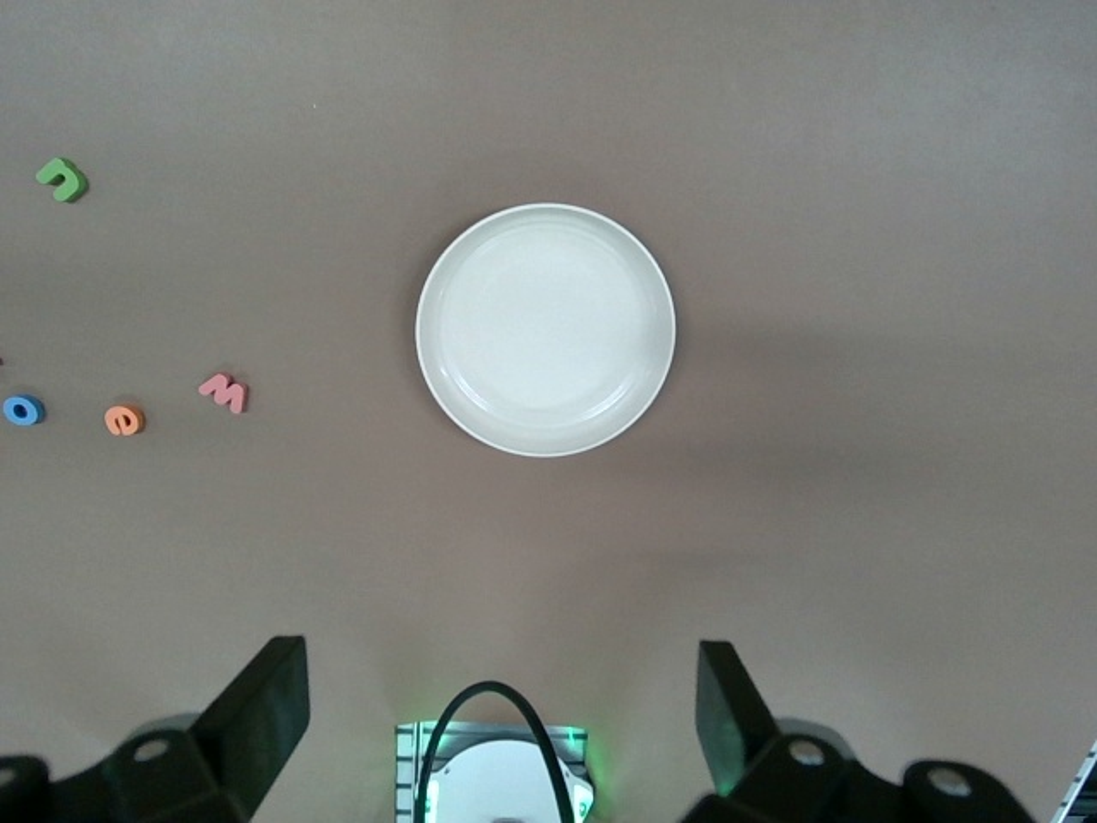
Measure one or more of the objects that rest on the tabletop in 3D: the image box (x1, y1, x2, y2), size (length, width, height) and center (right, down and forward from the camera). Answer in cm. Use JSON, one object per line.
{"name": "white plate", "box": [417, 204, 675, 456], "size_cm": [19.4, 19.3, 1.8], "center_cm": [-0.2, -5.9, 52.2]}

